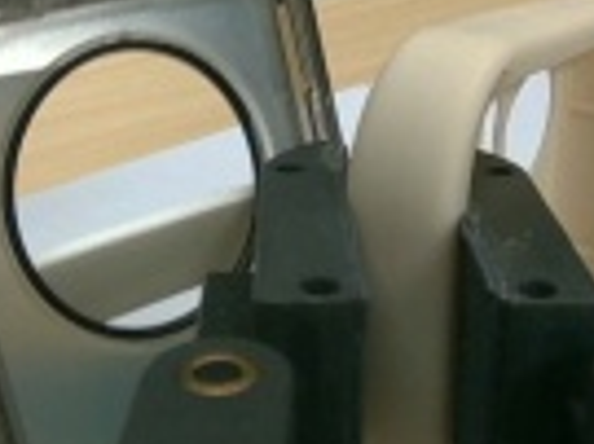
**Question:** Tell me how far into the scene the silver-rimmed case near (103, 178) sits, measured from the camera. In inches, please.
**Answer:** It's 13 in away.

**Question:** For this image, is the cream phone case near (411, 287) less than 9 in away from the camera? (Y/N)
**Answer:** Y

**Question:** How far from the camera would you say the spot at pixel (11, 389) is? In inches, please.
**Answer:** The depth is 6 in.

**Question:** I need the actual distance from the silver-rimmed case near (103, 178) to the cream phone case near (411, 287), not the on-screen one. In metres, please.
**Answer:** Straight line: 0.25 m.

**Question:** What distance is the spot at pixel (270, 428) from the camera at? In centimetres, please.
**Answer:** 7 cm or so.

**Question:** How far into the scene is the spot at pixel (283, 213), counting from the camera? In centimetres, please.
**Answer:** Depth: 9 cm.

